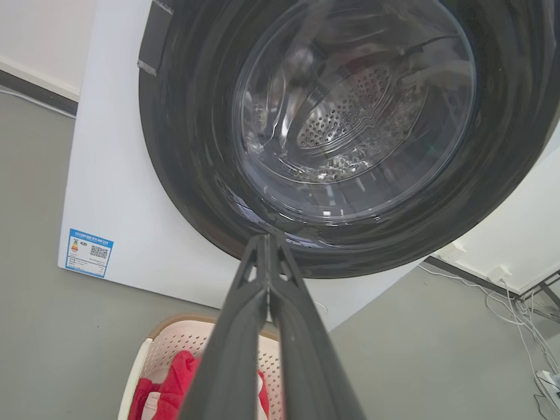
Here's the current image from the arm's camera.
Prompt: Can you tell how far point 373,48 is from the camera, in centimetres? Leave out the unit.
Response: 32.3

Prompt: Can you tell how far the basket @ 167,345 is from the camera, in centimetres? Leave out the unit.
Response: 41.3

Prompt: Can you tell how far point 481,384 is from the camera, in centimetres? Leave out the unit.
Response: 88.4

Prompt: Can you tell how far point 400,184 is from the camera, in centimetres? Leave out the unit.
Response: 42.8

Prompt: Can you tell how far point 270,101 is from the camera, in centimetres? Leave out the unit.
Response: 34.9

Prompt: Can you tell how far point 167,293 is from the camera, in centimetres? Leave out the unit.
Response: 53.8

